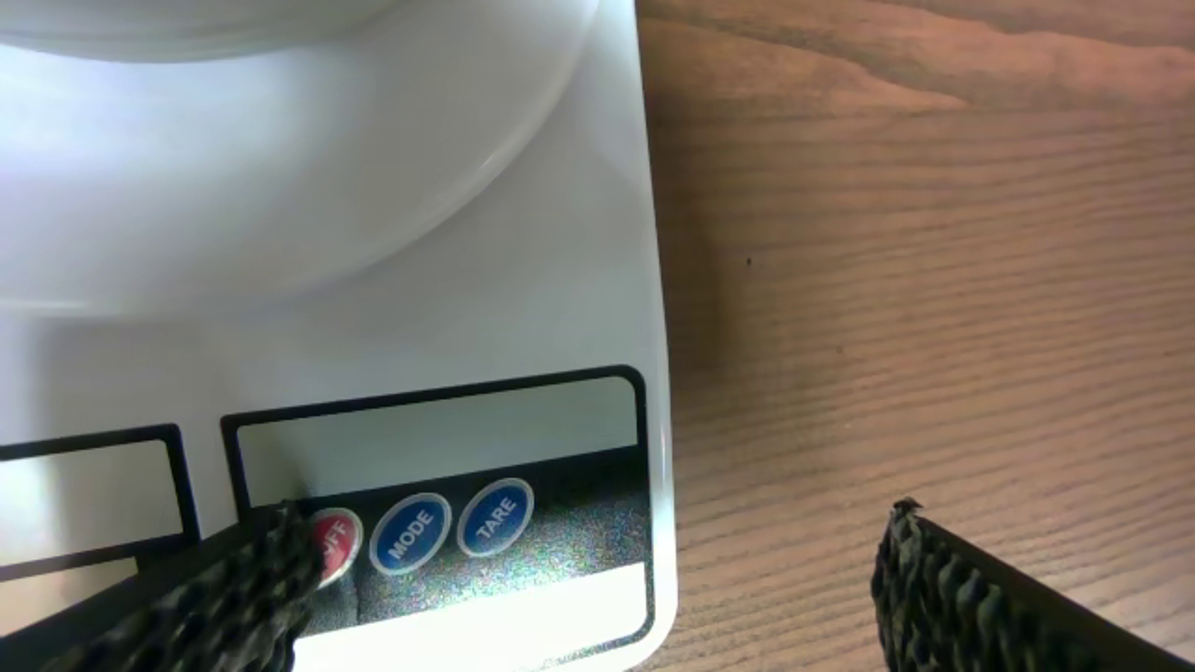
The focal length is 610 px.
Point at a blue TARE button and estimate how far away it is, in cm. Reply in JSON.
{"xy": [493, 518], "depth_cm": 10.5}
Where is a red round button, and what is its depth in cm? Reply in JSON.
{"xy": [337, 542], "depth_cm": 9.7}
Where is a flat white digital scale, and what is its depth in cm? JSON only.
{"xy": [559, 320], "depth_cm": 10.5}
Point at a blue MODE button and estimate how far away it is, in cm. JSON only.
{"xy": [413, 532], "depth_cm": 10.1}
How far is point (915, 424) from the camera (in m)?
0.16
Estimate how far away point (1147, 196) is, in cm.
18.3
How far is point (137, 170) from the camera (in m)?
0.07
